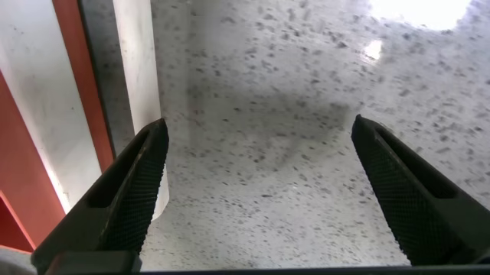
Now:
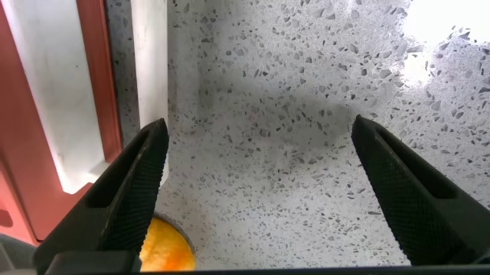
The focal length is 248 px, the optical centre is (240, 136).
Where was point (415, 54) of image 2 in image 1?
[252, 55]
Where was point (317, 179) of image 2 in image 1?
[211, 170]
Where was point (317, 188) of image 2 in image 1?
[214, 178]
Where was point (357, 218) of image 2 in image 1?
[255, 202]
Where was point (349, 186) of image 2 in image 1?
[238, 173]
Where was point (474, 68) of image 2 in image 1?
[300, 64]
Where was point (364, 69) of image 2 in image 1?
[216, 71]
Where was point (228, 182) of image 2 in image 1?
hidden
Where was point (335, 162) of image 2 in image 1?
[221, 153]
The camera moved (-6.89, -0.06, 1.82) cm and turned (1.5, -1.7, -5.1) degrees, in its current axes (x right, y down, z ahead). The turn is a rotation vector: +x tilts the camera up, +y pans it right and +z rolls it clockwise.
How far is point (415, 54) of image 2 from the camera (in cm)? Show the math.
Match in image 1: (252, 55)
Lens distortion: small
Without the rotation = (252, 55) rotated by (-1.5, 1.7, 5.1) degrees = (266, 64)
Disparity in x = 266 − 415 = -149 px
Pixels from centre = 266 − 240 = 26 px
Depth = (focal length × move right − pixels from centre × move ahead) / disparity = (248 × (-6.89) − 26 × 1.82) / (-149) = (-1708.72 − 47.32) / (-149) = -1756.04 / (-149) = 11.8 cm
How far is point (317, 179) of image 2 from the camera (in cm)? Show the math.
Match in image 1: (211, 170)
Lens distortion: small
Without the rotation = (211, 170) rotated by (-1.5, 1.7, 5.1) degrees = (215, 174)
Disparity in x = 215 − 317 = -102 px
Pixels from centre = 215 − 240 = -25 px
Depth = (focal length × move right − pixels from centre × move ahead) / disparity = (248 × (-6.89) − (-25) × 1.82) / (-102) = (-1708.72 − (-45.5)) / (-102) = -1663.22 / (-102) = 16.3 cm
